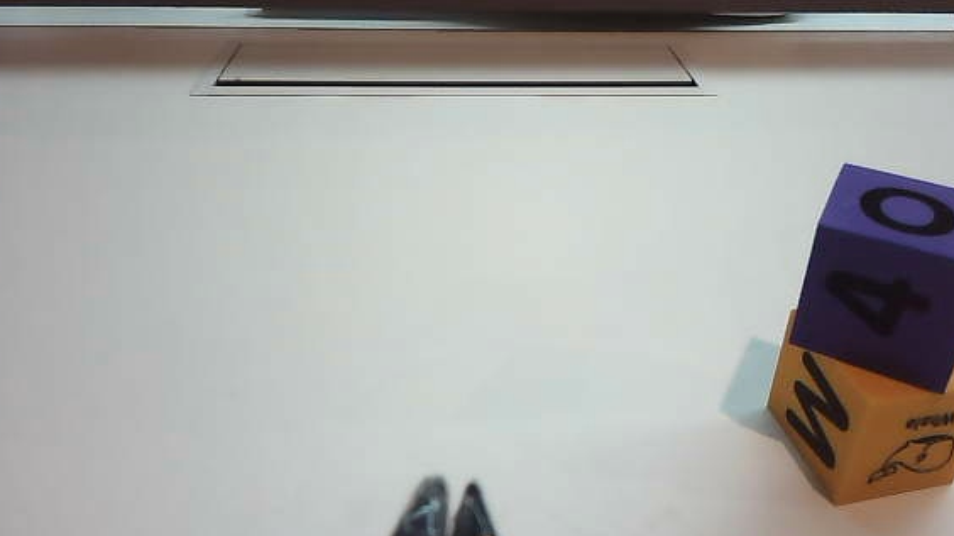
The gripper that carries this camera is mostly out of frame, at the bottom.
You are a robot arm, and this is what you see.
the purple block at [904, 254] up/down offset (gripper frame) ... Down: 51 millimeters
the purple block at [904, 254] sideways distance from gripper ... Right: 125 millimeters
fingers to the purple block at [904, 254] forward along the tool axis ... 140 millimeters
